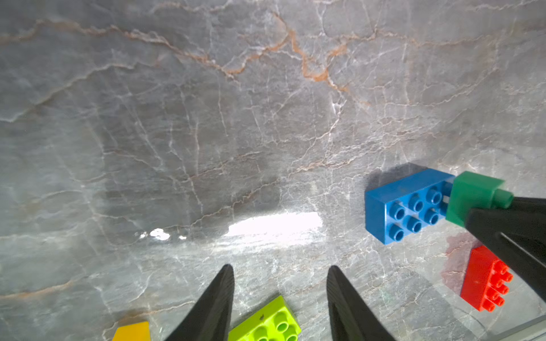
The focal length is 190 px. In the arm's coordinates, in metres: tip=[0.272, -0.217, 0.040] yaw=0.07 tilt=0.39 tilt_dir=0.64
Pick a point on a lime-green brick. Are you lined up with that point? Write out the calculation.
Lime-green brick: at (266, 321)
Spot straight below the gripper: (262, 240)
Error right in the image ≈ 0.000 m
Error up in the image ≈ -0.054 m
Image right, in the arm's axes = (cos(yaw), sin(yaw)) = (cos(0.07), sin(0.07)) = (0.998, 0.070)
Image up, in the arm's axes = (-sin(yaw), cos(yaw)) = (-0.070, 0.998)
Move = error right × image right + error up × image up = 0.000 × (0.998, 0.070) + (-0.054) × (-0.070, 0.998) = (0.004, -0.054) m
Goal = tip + move = (0.272, -0.217) + (0.004, -0.054) = (0.276, -0.271) m
Distance to move = √(0.004² + (-0.054)²) = 0.054 m
Lined up (within 0.02 m)? 0.054 ≥ 0.02, so no
